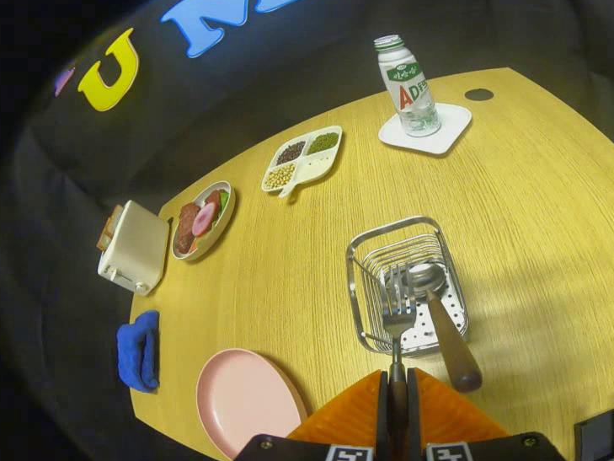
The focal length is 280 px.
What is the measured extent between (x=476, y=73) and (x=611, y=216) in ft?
1.733

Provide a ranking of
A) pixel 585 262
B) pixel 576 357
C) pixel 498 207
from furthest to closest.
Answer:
pixel 498 207
pixel 585 262
pixel 576 357

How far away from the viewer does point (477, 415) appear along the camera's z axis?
66mm

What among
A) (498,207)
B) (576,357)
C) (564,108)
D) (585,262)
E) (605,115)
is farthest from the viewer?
(605,115)

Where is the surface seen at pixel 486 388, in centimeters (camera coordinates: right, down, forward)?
(14.0, 15.3, 15.8)

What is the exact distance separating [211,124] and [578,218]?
2.758ft

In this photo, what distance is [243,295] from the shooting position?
409 millimetres

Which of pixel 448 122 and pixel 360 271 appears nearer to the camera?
pixel 360 271

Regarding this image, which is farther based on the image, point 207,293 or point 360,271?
point 207,293

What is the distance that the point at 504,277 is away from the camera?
0.687 feet

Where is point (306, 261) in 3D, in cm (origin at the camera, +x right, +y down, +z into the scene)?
(-0.2, 4.8, 37.4)

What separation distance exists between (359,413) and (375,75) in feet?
2.354

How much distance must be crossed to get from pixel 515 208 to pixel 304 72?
1.945 ft

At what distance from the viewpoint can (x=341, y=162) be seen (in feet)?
1.548

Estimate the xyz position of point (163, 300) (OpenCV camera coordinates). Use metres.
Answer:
(-0.345, 0.160, 0.561)

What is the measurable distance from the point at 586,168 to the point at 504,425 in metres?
0.368

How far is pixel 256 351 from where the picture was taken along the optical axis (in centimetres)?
33.2

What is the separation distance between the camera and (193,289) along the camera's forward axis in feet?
1.657

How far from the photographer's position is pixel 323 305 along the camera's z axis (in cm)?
31.5

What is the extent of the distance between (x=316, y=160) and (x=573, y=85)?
0.744m

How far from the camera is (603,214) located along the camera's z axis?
0.172m

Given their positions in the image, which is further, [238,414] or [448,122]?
[448,122]

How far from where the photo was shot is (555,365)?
0.131 m
